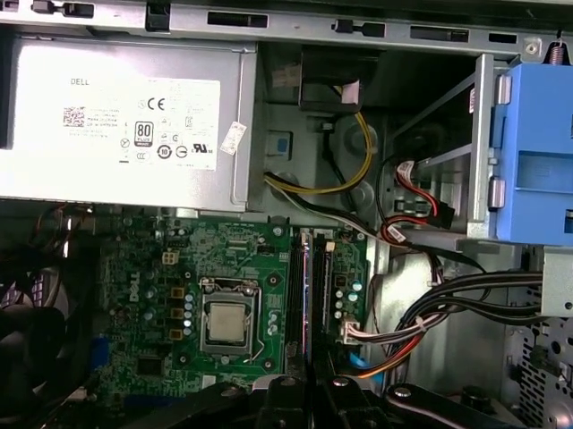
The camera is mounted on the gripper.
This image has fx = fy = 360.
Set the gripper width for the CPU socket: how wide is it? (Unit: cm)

roughly 4.7 centimeters

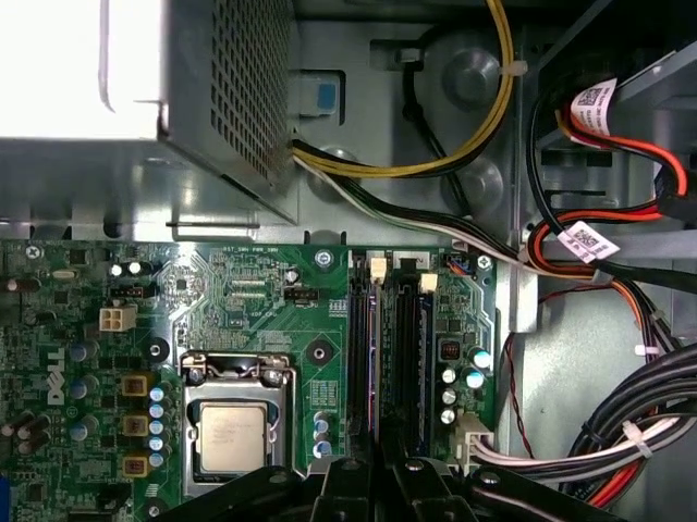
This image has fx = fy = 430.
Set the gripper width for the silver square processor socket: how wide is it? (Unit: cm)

roughly 3.0 centimeters

